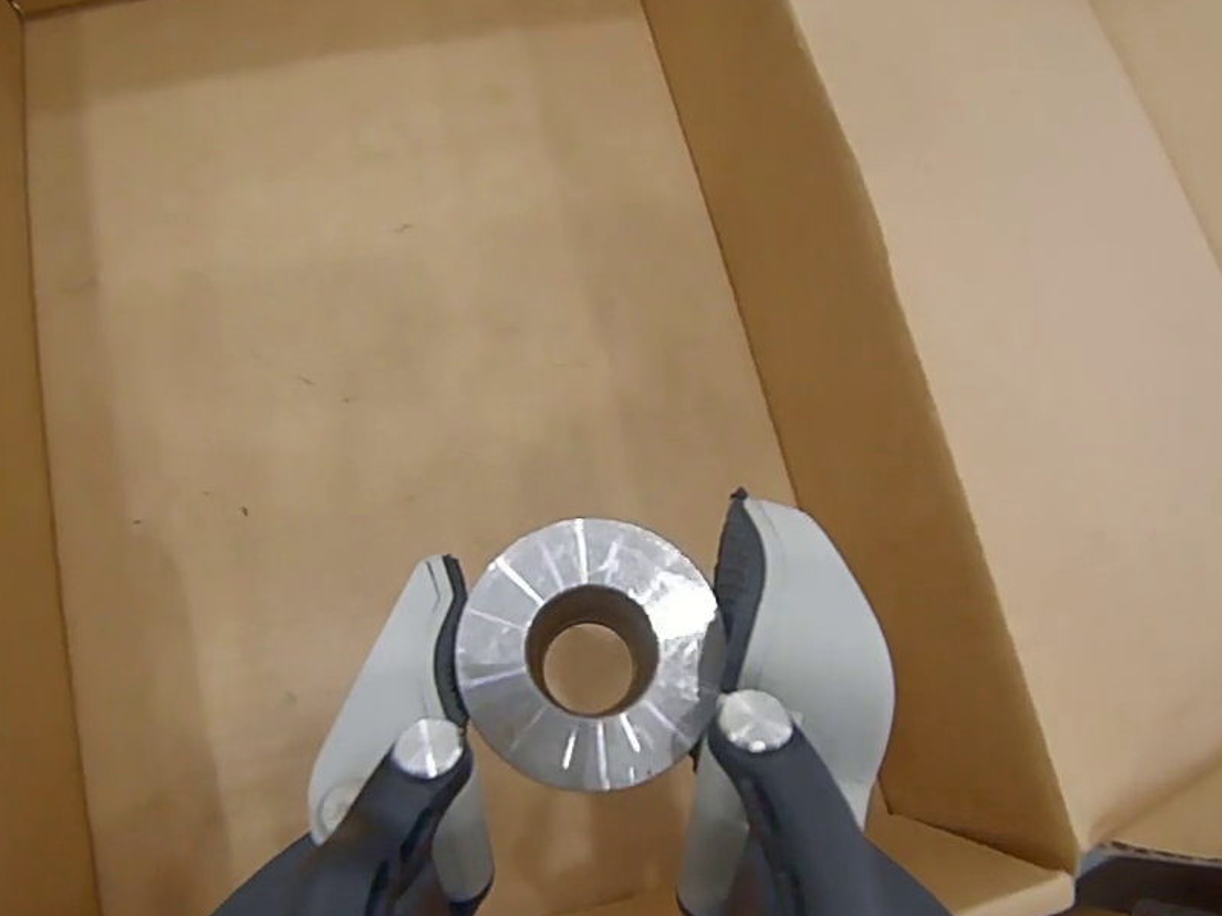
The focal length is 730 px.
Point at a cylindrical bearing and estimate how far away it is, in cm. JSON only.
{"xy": [577, 571], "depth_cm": 11.3}
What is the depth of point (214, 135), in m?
0.220
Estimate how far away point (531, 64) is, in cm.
23.4
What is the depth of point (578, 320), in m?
0.218
